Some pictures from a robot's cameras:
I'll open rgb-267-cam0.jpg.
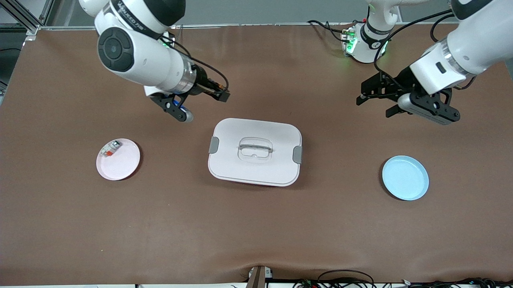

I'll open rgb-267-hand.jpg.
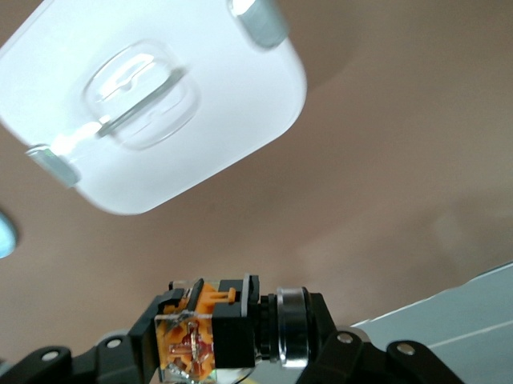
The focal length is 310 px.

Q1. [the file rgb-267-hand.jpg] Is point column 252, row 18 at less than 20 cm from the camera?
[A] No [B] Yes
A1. A

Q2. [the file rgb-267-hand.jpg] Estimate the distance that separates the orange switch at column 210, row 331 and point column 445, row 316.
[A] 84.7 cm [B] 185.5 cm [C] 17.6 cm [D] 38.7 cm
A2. A

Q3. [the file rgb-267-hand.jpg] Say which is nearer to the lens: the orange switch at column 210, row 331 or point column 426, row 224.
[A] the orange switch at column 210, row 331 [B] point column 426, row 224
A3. A

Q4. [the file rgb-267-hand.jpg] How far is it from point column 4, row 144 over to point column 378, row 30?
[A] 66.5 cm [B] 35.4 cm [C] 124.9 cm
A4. A

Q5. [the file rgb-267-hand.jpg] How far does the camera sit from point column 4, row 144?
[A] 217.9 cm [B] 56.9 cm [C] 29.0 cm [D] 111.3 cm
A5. B

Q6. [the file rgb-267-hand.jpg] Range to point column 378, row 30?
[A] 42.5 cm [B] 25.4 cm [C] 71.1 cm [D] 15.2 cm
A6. A

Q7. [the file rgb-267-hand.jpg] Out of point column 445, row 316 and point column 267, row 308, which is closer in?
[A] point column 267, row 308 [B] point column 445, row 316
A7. A

